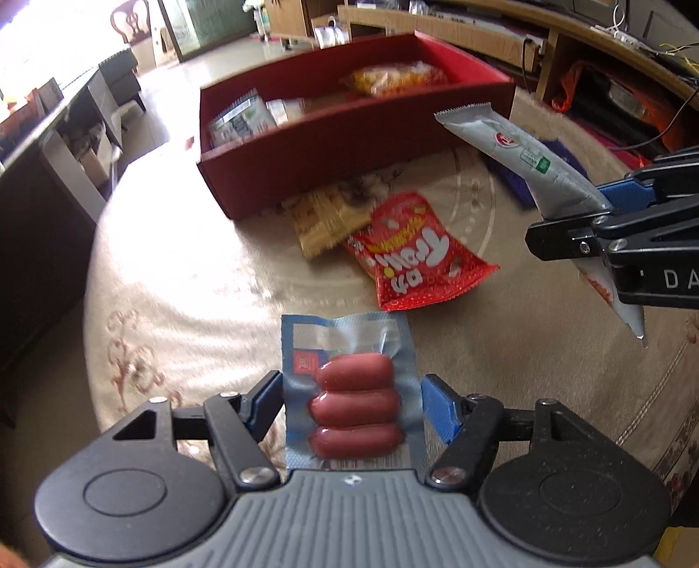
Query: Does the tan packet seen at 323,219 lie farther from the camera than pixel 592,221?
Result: Yes
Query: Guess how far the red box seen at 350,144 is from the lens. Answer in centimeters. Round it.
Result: It's 23 cm away.
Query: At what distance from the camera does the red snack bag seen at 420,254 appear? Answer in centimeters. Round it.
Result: The depth is 20 cm.
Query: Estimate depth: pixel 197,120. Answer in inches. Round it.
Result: Roughly 9 in.
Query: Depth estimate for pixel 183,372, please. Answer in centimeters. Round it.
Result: Maybe 19 cm.
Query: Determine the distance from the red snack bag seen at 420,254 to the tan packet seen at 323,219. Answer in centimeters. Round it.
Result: They're about 7 cm apart.
